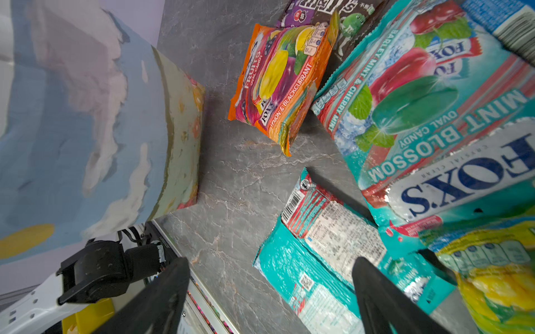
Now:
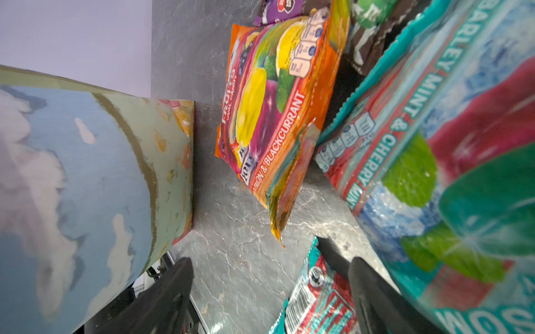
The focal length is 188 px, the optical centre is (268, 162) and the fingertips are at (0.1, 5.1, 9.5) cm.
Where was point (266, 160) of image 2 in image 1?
[284, 102]
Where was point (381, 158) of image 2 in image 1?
[348, 98]
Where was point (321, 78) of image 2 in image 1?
[321, 58]
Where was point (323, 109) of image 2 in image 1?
[320, 76]
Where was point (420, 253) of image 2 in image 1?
[363, 143]
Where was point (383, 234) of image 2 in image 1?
[347, 138]
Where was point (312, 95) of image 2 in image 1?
[316, 65]
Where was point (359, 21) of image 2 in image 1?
[342, 32]
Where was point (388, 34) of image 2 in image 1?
[356, 40]
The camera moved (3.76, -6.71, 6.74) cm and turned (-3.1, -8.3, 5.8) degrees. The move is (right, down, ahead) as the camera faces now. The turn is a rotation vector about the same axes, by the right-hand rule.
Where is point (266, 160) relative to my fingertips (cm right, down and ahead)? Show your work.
Match in image 1: (284, 102)
Lens distortion: small, but non-square pixels can throw off triangulation
Depth by eye: about 11.4 cm
Right of the camera = (x - centre x) * depth / focal length = (266 - 268) * 11.4 / 188 = -0.1 cm
Down from the camera = (y - centre y) * depth / focal length = (160 - 162) * 11.4 / 188 = -0.1 cm
From the fingertips = (right, down, depth) - fingertips = (-0.1, -0.1, 11.4) - (0.1, 5.1, 9.5) = (-0.2, -5.2, 1.9) cm
Is that point where the fingertips would close? no
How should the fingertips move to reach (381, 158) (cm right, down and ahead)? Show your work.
Match in image 1: (348, 98)
Lens distortion: small, but non-square pixels can throw off triangulation
Depth by eye: about 8.3 cm
Right of the camera = (x - centre x) * depth / focal length = (381 - 268) * 8.3 / 188 = 5.0 cm
Down from the camera = (y - centre y) * depth / focal length = (158 - 162) * 8.3 / 188 = -0.2 cm
From the fingertips = (right, down, depth) - fingertips = (5.0, -0.2, 8.3) - (0.1, 5.1, 9.5) = (4.9, -5.3, -1.2) cm
Is that point where the fingertips would close? no
